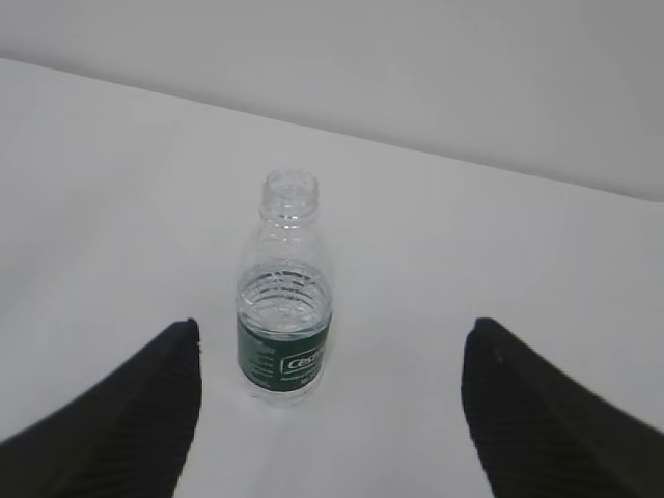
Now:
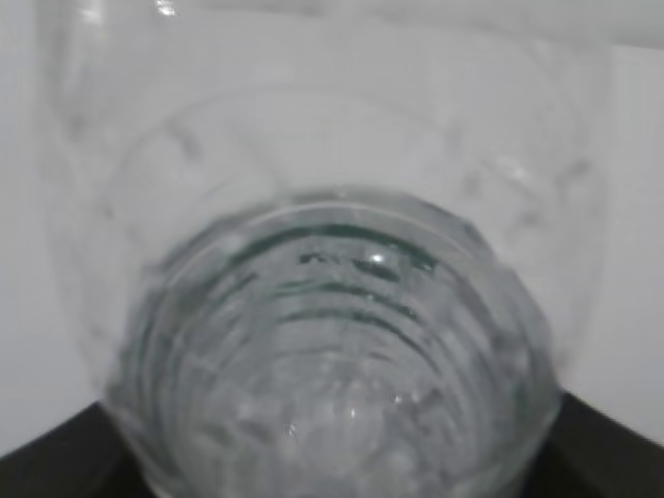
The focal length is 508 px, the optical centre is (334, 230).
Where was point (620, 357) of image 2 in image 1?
[392, 319]
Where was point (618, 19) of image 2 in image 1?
[446, 140]
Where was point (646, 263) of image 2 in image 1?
[415, 282]
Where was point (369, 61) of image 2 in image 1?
[303, 155]
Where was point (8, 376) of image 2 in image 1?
[141, 320]
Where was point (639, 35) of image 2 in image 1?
[457, 149]
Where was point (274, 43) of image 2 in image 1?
[246, 135]
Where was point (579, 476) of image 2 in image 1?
on the gripper
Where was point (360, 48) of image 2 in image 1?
[298, 144]
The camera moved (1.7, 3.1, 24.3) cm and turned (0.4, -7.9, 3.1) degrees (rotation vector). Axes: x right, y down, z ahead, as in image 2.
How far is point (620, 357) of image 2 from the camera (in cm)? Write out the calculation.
Match in image 1: (392, 319)
Lens distortion: small
Corrected for the turn = (392, 319) rotated by (-0.4, 7.9, -3.1) degrees = (470, 320)
Parallax in x = 470 - 620 = -150 px
Pixels from centre = 470 - 334 = 136 px
Depth = (focal length * move right - pixels from centre * move ahead) / parallax = (508 * 1.7 - 136 * 24.3) / (-150) = (863.6 - 3304.8) / (-150) = -2441.2 / (-150) = 16.3 cm
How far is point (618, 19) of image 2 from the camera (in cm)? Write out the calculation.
Match in image 1: (446, 140)
Lens distortion: small
Corrected for the turn = (446, 140) rotated by (-0.4, 7.9, -3.1) degrees = (517, 132)
Parallax in y = 132 - 19 = 113 px
Pixels from centre = 132 - 230 = -98 px
Depth = (focal length * move down - pixels from centre * move ahead) / parallax = (508 * 3.1 - (-98) * 24.3) / 113 = (1574.8 - (-2381.4)) / 113 = 3956.2 / 113 = 35.0 cm
